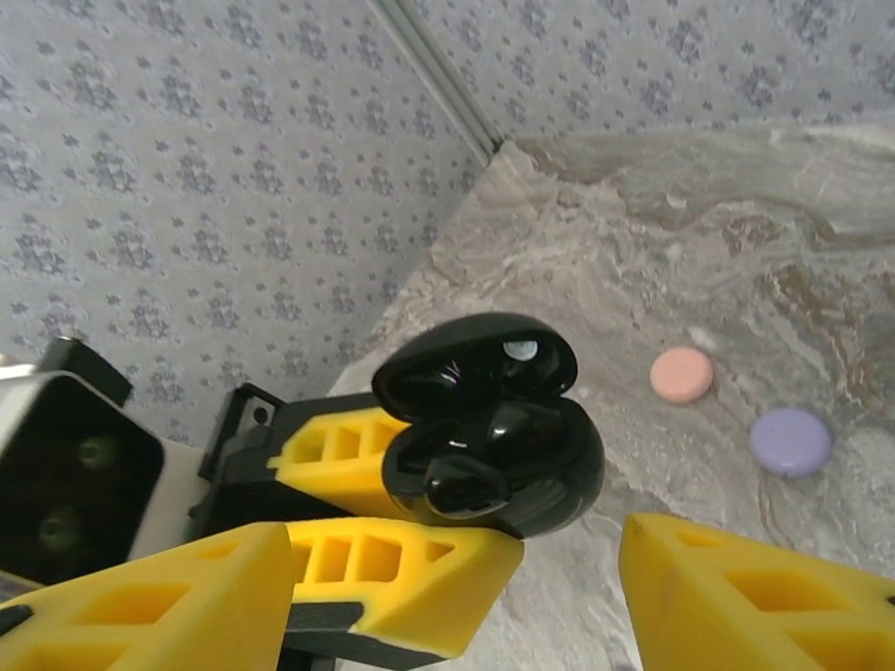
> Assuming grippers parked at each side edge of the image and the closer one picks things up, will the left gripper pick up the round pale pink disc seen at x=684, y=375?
no
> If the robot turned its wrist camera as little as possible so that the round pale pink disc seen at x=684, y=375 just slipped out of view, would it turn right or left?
left
